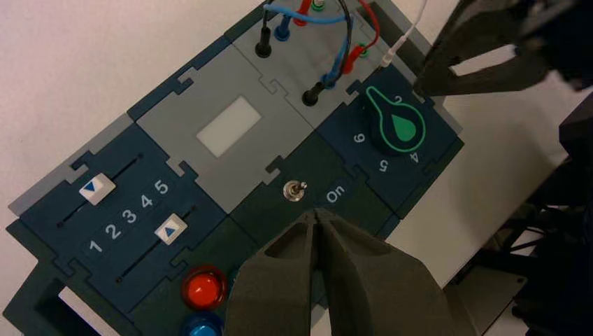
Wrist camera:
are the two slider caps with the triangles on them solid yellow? No, the slider caps are white with blue triangles.
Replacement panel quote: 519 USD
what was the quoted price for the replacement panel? The replacement panel was quoted at 519 USD.
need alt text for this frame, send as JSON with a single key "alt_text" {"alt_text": "Wrist camera view of a modular control board with sliders, buttons, a dial and plugged-in cables on a pale surface"}
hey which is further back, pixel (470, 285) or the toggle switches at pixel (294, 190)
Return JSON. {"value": "pixel (470, 285)"}
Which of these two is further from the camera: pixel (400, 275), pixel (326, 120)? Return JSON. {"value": "pixel (326, 120)"}
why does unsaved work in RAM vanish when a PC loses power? RAM is volatile, so it needs power to hold its data.
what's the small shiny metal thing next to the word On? a toggle switch
